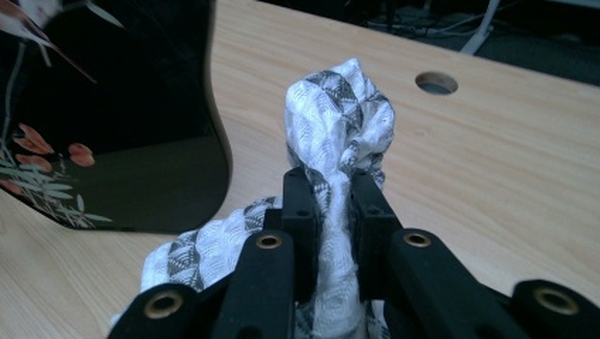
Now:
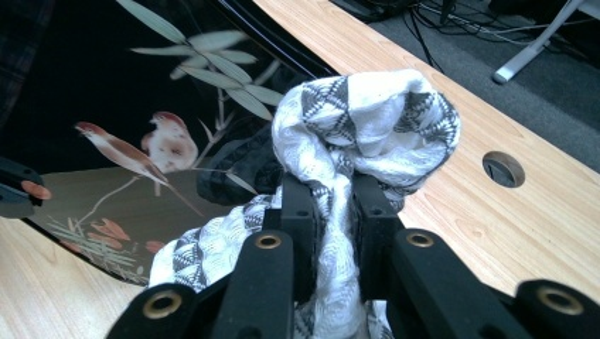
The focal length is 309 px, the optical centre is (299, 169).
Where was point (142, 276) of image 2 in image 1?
[85, 213]
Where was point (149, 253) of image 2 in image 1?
[77, 168]
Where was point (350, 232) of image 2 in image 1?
moved
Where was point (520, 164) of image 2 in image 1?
[451, 77]
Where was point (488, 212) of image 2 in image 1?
[428, 116]
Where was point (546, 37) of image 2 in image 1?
[487, 23]
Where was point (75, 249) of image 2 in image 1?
[15, 190]
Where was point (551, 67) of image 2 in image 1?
[501, 47]
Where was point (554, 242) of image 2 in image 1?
[495, 126]
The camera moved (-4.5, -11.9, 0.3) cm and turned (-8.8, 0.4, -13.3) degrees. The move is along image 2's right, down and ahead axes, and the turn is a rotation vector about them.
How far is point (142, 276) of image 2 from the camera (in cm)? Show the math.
In image 1: (85, 213)
Lens distortion: small
With the camera's turn undone = (85, 213) rotated by (8.8, -0.4, 13.3) degrees = (82, 115)
Shift in y = 115 − 276 = -161 px
Pixels from centre = 115 − 169 = -54 px
Depth = (focal length × move down − pixels from centre × move ahead) / shift = (309 × (-11.9) − (-54) × 0.3) / (-161) = (-3677.1 − (-16.2)) / (-161) = -3660.9 / (-161) = 22.7 cm
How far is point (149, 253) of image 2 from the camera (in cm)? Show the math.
In image 1: (77, 168)
Lens distortion: small
With the camera's turn undone = (77, 168) rotated by (8.8, -0.4, 13.3) degrees = (80, 67)
Shift in y = 67 − 253 = -186 px
Pixels from centre = 67 − 169 = -102 px
Depth = (focal length × move down − pixels from centre × move ahead) / shift = (309 × (-11.9) − (-102) × 0.3) / (-186) = (-3677.1 − (-30.6)) / (-186) = -3646.5 / (-186) = 19.6 cm
